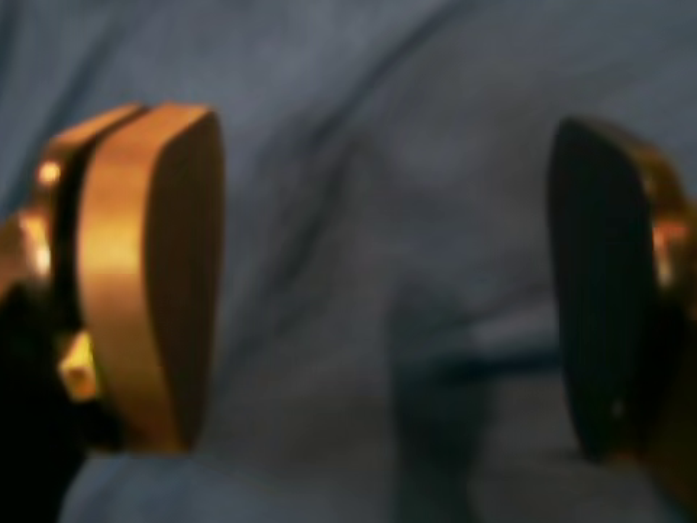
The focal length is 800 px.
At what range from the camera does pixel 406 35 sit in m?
0.23

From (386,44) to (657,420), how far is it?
0.17m

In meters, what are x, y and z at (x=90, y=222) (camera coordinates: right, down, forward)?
(-0.027, -0.004, 0.084)

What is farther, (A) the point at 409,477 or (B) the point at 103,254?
(A) the point at 409,477

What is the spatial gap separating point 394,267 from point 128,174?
0.15 m

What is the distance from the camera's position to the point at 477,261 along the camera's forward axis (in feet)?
0.73

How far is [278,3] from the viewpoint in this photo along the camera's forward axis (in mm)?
245

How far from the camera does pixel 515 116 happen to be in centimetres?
22.0

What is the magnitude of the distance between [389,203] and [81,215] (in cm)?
15.1

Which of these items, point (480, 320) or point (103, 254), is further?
point (480, 320)

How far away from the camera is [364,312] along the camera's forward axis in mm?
233

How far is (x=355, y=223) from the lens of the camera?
0.766 ft

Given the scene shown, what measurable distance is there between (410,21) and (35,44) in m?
0.13

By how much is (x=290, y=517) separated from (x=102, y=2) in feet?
0.58

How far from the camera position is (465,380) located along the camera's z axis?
0.725 feet

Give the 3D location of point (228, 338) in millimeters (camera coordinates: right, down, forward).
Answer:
(-37, 23, 246)

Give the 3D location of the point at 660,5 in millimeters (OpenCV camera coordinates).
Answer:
(84, -69, 210)

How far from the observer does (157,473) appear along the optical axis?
25.1 centimetres

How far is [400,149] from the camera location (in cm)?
23.0
